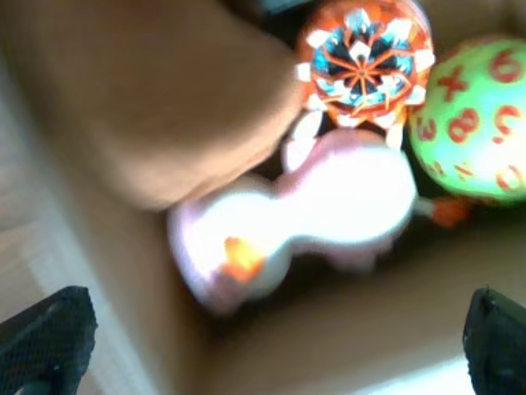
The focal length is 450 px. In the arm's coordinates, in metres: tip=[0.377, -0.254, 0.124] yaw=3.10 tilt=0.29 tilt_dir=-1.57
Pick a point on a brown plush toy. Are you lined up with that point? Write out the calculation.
Brown plush toy: pixel (166, 77)
Where the gripper would land: (271, 202)
Offset right in the picture ≈ -0.033 m
Offset up in the picture ≈ 0.049 m
Picture right, in the arm's axes = (cos(yaw), sin(yaw)) = (cos(3.10), sin(3.10)) = (-0.999, 0.042)
Picture up, in the arm's axes = (-sin(yaw), cos(yaw)) = (-0.042, -0.999)
Move = offset right · picture right + offset up · picture up = -0.033 · (-0.999, 0.042) + 0.049 · (-0.042, -0.999) = (0.031, -0.050) m
Target = tip + move = (0.377, -0.254) + (0.031, -0.050) = (0.408, -0.304) m
Length of the move = √(0.031² + (-0.050)²) = 0.059 m
Lined up (within 0.02 m)? 0.059 ≥ 0.02, so no
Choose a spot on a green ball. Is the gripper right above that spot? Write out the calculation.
Green ball: pixel (504, 124)
Where the gripper would land: (271, 202)
Offset right in the picture ≈ 0.080 m
Offset up in the picture ≈ 0.034 m
Picture right, in the arm's axes = (cos(yaw), sin(yaw)) = (cos(3.10), sin(3.10)) = (-0.999, 0.042)
Picture up, in the arm's axes = (-sin(yaw), cos(yaw)) = (-0.042, -0.999)
Move = offset right · picture right + offset up · picture up = 0.080 · (-0.999, 0.042) + 0.034 · (-0.042, -0.999) = (-0.081, -0.031) m
Target = tip + move = (0.377, -0.254) + (-0.081, -0.031) = (0.296, -0.285) m
Length of the move = √((-0.081)² + (-0.031)²) = 0.087 m
Lined up (within 0.02 m)? 0.087 ≥ 0.02, so no
